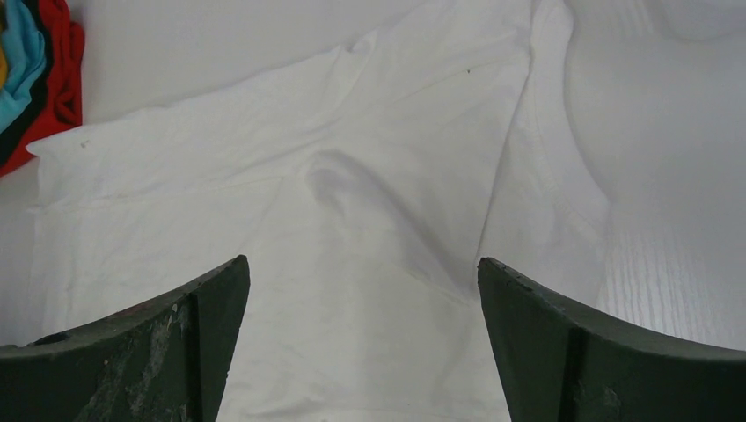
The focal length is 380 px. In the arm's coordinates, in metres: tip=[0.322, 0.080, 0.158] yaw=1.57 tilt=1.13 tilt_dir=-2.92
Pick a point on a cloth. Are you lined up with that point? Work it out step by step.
Cloth: at (317, 170)
Where the gripper would land, going straight down: (448, 279)
Offset right in the image ~ -0.112 m
Offset up in the image ~ 0.097 m
Image right, in the arm's axes = (cos(yaw), sin(yaw)) = (cos(1.57), sin(1.57)) = (0.001, 1.000)
Image up, in the arm's axes = (-sin(yaw), cos(yaw)) = (-1.000, 0.001)
Move = offset right * image right + offset up * image up = -0.112 * (0.001, 1.000) + 0.097 * (-1.000, 0.001) = (-0.097, -0.112) m
New position = tip + move = (0.322, 0.080) + (-0.097, -0.112) = (0.225, -0.032) m
Length of the move = sqrt((-0.097)**2 + (-0.112)**2) = 0.148 m
Lined up (within 0.02 m)? 0.148 >= 0.02, so no
